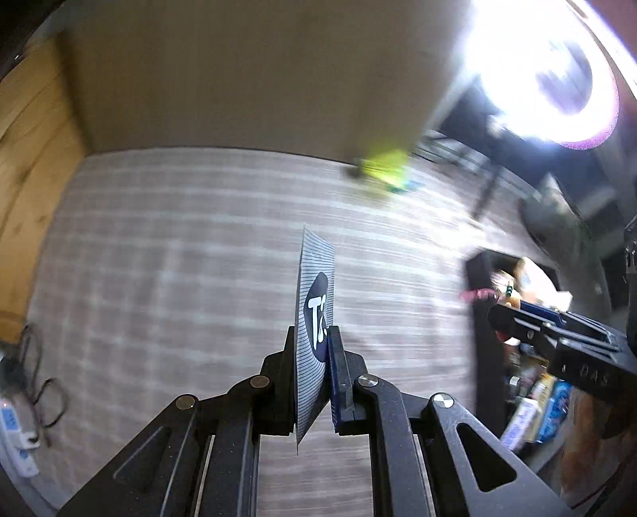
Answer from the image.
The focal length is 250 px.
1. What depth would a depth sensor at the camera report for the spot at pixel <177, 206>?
Roughly 25.1 cm
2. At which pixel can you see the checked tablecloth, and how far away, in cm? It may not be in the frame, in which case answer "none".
<179, 278>, 22.3 cm
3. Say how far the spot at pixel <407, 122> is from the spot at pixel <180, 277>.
Roughly 33.7 cm
